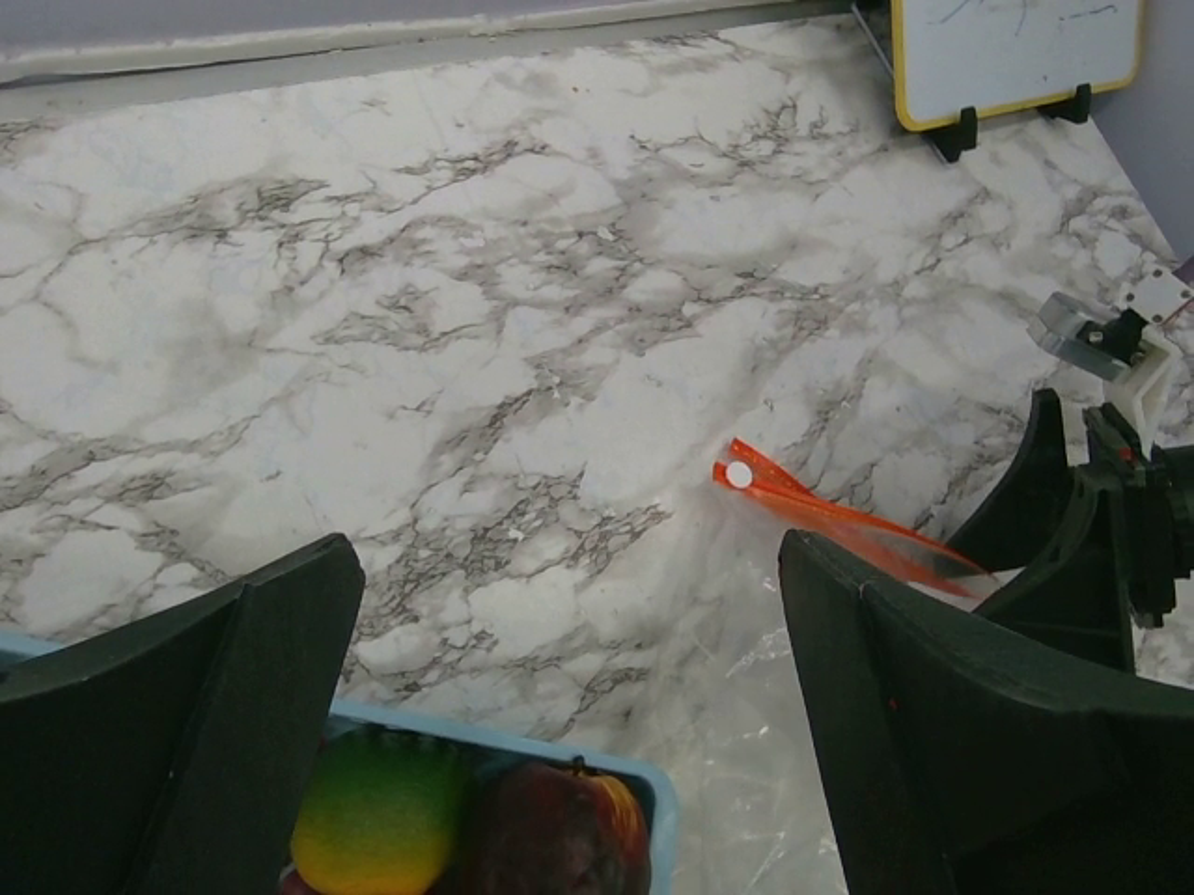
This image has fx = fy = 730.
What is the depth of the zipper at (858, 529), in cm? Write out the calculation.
Real size ≈ 16.7 cm
Edge pixels: (720, 458), (959, 581)
Apparent size = sqrt((959 - 720)^2 + (581 - 458)^2) = 269 px
Distance = focal length * real size / apparent size = 730 * 16.7 / 269 = 45.3 cm
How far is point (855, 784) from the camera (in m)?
0.110
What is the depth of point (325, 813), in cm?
27.2
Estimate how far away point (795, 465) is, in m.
0.460
